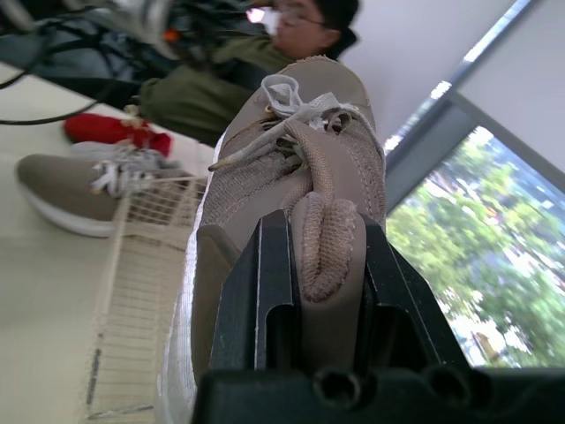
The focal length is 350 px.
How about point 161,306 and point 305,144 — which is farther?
point 161,306

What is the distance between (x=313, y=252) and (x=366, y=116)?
0.110 metres

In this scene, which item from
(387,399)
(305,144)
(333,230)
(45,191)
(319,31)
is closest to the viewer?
(387,399)

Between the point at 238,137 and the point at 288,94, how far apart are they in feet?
0.098

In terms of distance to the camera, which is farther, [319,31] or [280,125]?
[319,31]

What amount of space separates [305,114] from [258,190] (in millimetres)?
41

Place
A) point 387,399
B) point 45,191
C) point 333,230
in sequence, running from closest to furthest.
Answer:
point 387,399, point 333,230, point 45,191

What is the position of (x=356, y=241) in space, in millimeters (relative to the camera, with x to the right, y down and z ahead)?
(15, 6, 70)

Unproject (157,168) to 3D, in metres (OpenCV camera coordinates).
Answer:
(-0.187, -0.066, 0.510)

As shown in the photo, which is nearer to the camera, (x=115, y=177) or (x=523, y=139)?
(x=115, y=177)

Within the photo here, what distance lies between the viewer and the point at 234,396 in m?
0.050

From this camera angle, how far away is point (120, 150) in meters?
0.519

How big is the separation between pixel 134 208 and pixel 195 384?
1.243 feet

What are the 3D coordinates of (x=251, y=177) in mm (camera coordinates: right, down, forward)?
(-13, -14, 134)

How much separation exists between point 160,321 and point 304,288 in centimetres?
37.5

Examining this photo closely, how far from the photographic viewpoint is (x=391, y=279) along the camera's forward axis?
0.212 feet

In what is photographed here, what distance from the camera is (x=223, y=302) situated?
61 millimetres

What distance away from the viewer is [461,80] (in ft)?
3.485

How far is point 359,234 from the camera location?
7.2cm

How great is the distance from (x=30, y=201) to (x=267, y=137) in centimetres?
38.5

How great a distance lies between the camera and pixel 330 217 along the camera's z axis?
7.7cm

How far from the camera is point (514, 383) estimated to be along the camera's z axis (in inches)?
1.89

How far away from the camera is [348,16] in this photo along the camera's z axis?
2.866 feet
